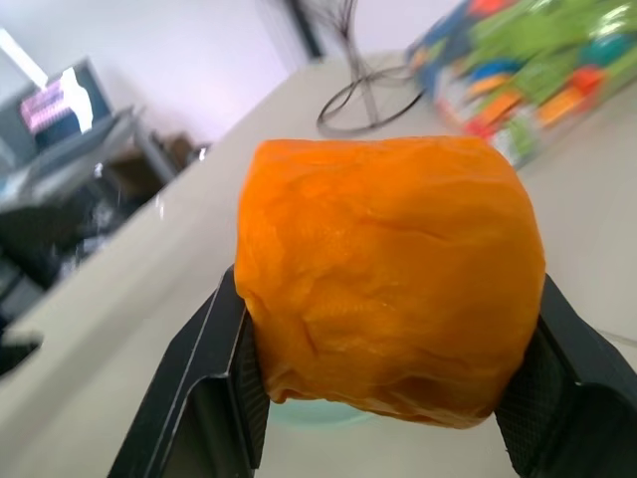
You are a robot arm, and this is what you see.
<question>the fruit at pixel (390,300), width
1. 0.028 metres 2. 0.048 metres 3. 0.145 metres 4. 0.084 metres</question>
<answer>2.</answer>
